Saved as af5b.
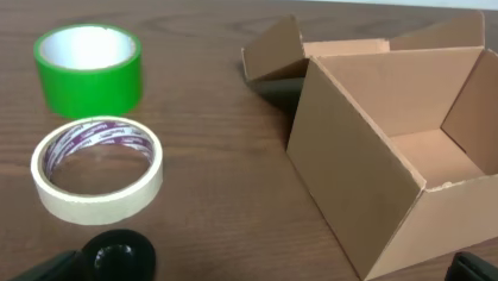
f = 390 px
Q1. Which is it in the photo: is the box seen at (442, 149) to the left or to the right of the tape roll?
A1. Right.

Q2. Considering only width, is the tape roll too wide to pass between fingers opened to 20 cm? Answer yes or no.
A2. No.

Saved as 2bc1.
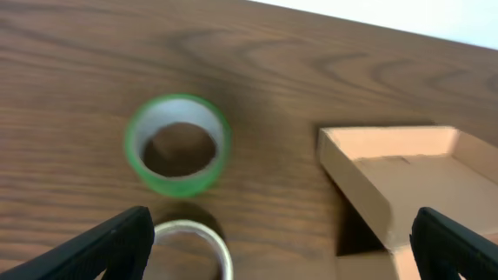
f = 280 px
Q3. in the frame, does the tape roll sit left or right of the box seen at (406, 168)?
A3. Left.

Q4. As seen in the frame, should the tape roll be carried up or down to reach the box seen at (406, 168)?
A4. Down.

